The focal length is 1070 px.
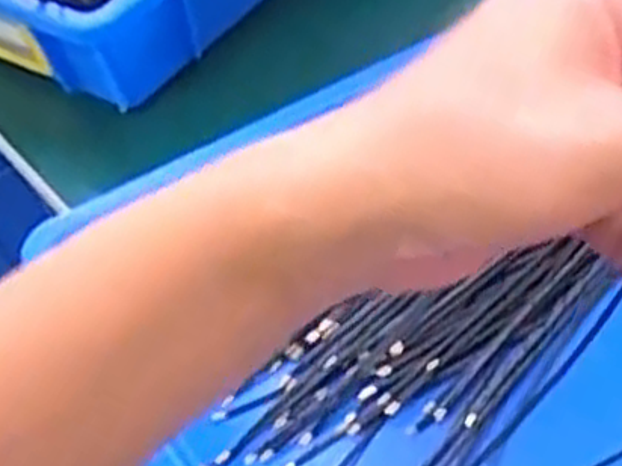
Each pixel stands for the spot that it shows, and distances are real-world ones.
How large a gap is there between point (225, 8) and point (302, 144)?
18.82 inches

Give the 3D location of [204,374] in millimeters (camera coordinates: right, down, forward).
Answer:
(-28, 39, 298)

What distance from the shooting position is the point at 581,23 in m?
0.28

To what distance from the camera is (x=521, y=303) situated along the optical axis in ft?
1.72

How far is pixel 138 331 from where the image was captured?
0.926 ft

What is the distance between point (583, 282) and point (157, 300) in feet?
1.00

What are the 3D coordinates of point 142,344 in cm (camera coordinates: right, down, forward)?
(-4.2, 2.9, 28.5)

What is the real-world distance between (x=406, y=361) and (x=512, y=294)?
65mm

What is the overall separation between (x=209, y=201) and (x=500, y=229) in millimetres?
76

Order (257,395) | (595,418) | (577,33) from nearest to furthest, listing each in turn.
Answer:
1. (577,33)
2. (595,418)
3. (257,395)

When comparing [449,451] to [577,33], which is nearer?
[577,33]

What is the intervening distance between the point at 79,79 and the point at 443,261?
1.479 feet

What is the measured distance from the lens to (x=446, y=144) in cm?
27.4

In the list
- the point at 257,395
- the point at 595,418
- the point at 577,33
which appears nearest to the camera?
the point at 577,33

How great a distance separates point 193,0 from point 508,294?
290mm

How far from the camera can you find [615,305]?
20.43 inches

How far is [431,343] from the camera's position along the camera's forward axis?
518 millimetres

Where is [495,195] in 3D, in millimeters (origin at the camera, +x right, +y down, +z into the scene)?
(49, -10, 279)

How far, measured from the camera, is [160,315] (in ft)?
0.93

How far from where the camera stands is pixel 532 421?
1.569 ft

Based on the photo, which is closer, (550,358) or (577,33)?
(577,33)

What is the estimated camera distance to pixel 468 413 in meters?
0.49
